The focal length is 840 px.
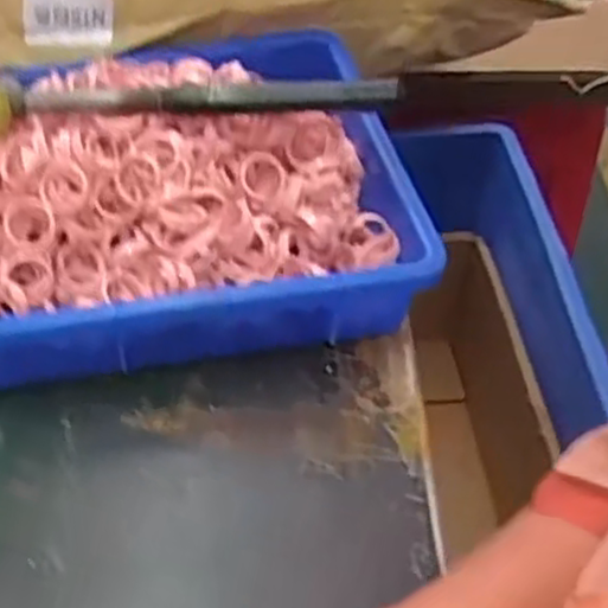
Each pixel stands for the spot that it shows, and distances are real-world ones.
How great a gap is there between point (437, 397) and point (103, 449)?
0.569m

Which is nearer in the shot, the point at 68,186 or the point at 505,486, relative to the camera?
the point at 68,186

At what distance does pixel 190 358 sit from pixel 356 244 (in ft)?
0.418

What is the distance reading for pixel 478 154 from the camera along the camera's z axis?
3.065ft

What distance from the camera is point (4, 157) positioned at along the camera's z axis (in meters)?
0.465

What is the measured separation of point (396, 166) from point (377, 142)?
0.067ft

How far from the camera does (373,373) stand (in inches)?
19.83

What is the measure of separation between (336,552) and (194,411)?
115mm

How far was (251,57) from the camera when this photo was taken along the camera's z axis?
0.613 meters

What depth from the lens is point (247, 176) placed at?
0.504 metres

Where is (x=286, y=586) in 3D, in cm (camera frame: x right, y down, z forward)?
(-0.8, 14.0, 40.2)

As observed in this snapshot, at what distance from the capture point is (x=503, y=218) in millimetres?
927

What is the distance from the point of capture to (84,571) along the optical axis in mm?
391

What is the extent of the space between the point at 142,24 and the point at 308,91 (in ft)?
0.561

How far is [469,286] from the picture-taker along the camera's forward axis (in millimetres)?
947

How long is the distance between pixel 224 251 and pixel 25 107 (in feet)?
0.458

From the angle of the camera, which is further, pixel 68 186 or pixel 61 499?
pixel 68 186

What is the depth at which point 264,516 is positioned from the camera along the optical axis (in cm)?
42.8

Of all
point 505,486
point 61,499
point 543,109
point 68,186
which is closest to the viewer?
point 61,499

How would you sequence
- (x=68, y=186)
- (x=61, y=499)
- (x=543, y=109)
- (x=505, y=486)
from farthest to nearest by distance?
(x=543, y=109), (x=505, y=486), (x=68, y=186), (x=61, y=499)

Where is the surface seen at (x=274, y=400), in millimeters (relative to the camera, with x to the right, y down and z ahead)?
(-18, 56, 481)

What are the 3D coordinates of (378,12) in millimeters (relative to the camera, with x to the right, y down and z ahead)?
(45, -191, 635)

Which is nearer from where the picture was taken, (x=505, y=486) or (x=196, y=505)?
(x=196, y=505)
